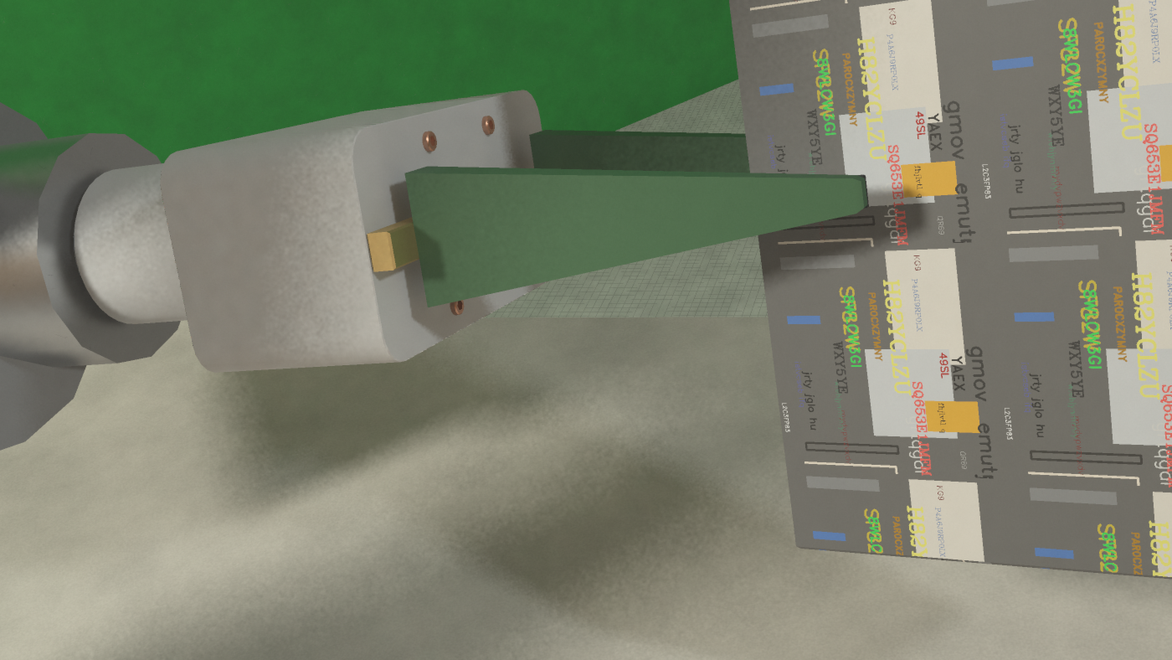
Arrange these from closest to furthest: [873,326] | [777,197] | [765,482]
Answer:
[777,197], [873,326], [765,482]

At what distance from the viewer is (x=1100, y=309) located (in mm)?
298

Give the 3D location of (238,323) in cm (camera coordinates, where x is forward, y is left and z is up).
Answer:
(34.2, 8.2, 0.1)

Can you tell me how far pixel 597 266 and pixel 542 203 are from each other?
0.02 m

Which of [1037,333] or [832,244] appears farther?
[832,244]

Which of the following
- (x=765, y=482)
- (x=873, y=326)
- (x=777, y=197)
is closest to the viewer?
(x=777, y=197)

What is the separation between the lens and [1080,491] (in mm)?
310

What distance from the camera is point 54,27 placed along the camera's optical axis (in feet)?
7.21

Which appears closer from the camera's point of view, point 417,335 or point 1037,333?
point 1037,333

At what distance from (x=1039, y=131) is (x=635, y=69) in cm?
252.6

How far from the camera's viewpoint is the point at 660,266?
7.604 feet

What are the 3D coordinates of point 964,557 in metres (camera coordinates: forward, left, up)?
(0.328, -0.086, -0.051)

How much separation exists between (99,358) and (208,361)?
0.243 feet

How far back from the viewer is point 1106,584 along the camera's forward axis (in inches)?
15.75

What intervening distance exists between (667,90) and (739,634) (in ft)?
8.18

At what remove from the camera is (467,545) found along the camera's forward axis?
464 millimetres

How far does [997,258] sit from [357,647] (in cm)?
22.7

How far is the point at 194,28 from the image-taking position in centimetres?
231.0

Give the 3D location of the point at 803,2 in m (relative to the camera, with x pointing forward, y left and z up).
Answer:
(0.316, -0.047, 0.071)

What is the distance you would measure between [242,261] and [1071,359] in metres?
0.19

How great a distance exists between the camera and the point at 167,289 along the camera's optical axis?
0.39m

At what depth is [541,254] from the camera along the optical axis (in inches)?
12.78

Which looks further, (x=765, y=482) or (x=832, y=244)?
(x=765, y=482)
